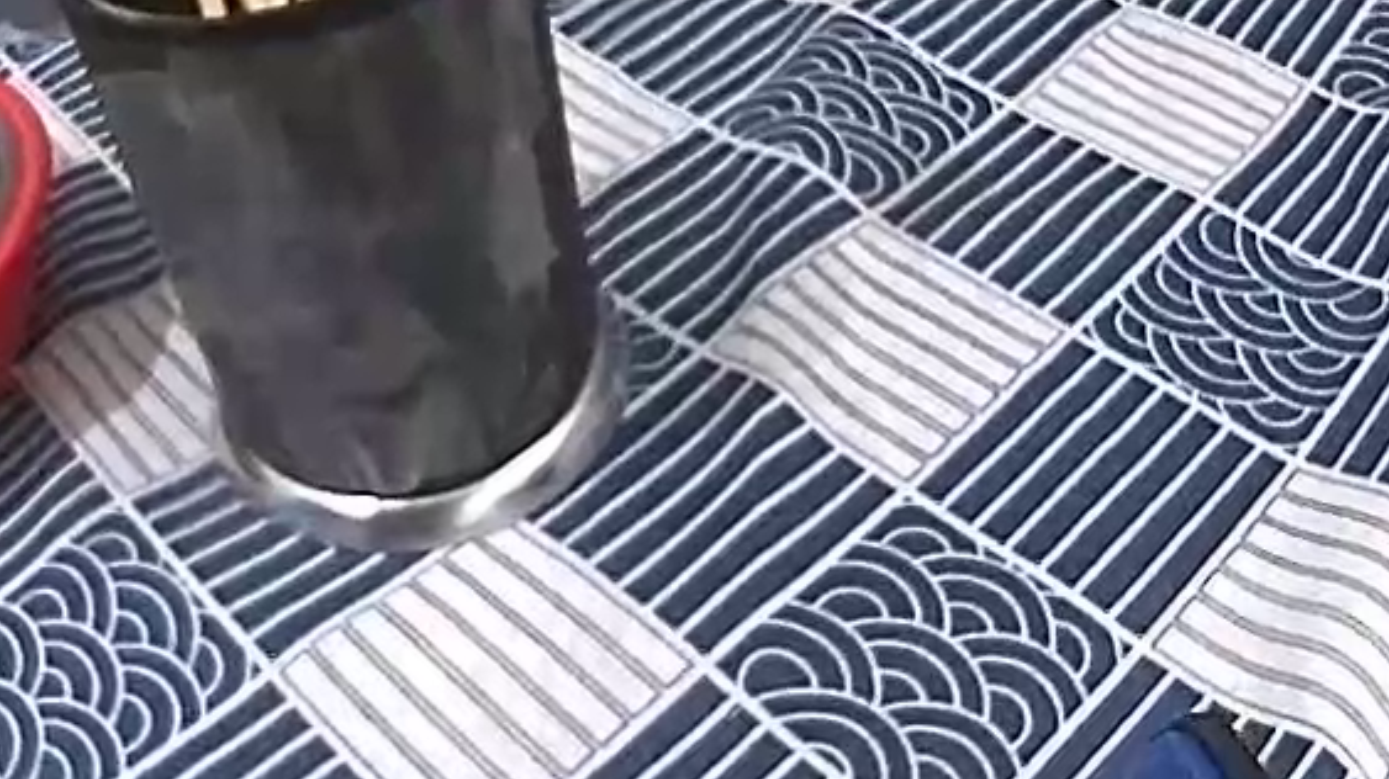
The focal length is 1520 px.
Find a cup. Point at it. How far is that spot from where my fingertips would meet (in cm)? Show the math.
Where the fingertips would meet: pixel (517, 741), depth ≈ 12.9 cm
Cup: pixel (356, 181), depth ≈ 31.4 cm
Ahead = object depth − fingertip depth = 31.4 − 12.9 = 18.5 cm
Right of the fingertips ≈ -3.2 cm
Down from the fingertips ≈ -6.6 cm
Straight-line distance = √(ahead² + right² + down²) = √(18.5² + (-3.2)² + (-6.6)²) = 19.9 cm
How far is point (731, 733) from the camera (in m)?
0.338
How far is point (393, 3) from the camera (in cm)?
29.2
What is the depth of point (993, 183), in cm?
45.2
